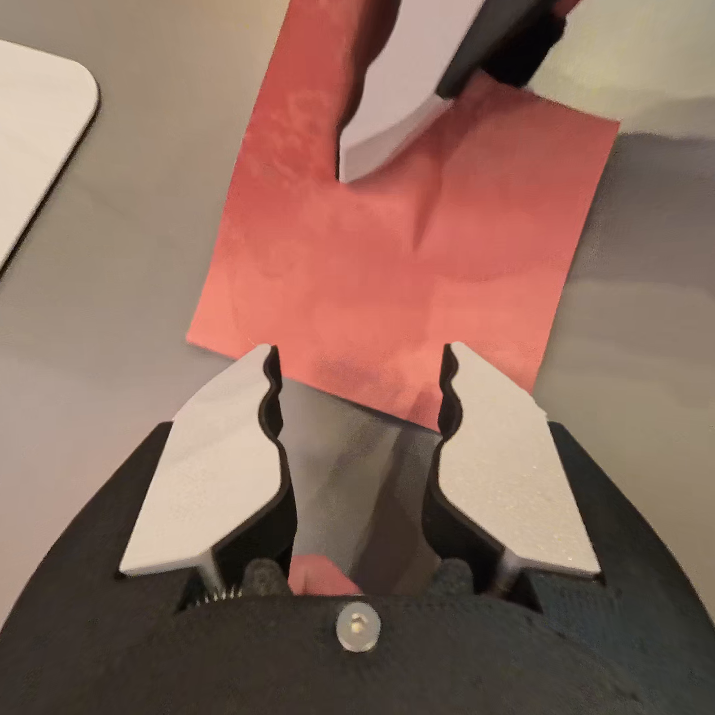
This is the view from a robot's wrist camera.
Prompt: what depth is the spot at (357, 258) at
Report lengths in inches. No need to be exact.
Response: 7 inches

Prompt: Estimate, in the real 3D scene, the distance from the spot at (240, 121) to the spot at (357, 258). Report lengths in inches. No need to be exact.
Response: 4 inches

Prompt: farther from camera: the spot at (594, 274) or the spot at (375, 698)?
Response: the spot at (594, 274)

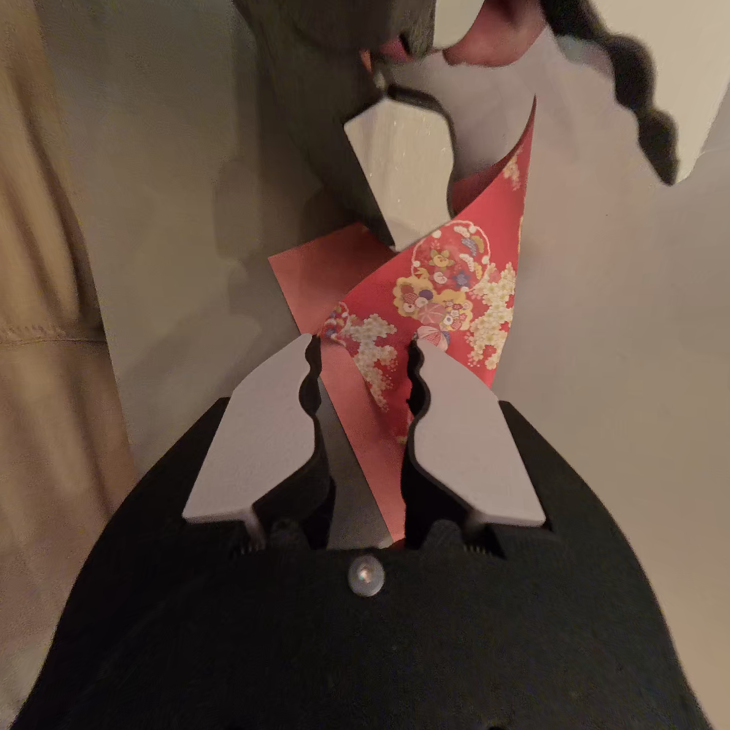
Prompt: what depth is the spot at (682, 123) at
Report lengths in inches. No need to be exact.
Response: 4 inches

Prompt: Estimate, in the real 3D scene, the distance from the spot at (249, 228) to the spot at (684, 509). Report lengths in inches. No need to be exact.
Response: 10 inches

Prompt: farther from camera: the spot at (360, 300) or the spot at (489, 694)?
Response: the spot at (360, 300)

